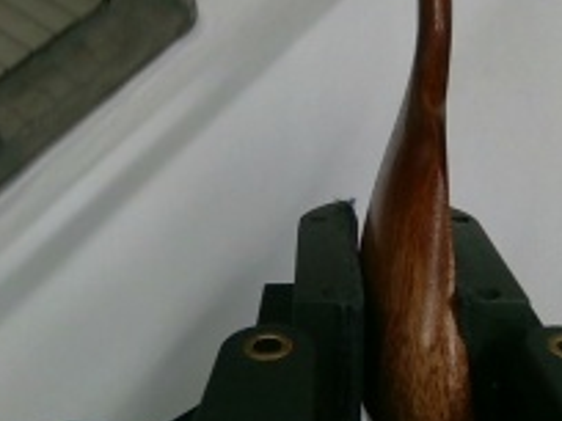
### In this image, which is closer: the spot at pixel [81, 334] or the wooden spoon located at [417, 298]?
the wooden spoon located at [417, 298]

### For my depth test, please say which of the spot at pixel [169, 265] and the spot at pixel [370, 67] is the farther object.
the spot at pixel [370, 67]

### Less than 300 mm between the lens and the spot at pixel [469, 26]?
yes

### Let me check the distance from the wooden spoon located at [417, 298] to the spot at pixel [298, 6].
~166 mm

### Which one is more in the foreground, the spot at pixel [417, 243] or the spot at pixel [298, 6]?
the spot at pixel [417, 243]

### How far is it from the spot at pixel [169, 265] over to the spot at pixel [81, 334]?
~29 mm

### quick q: the spot at pixel [56, 232] under 300 mm from the cam?
yes

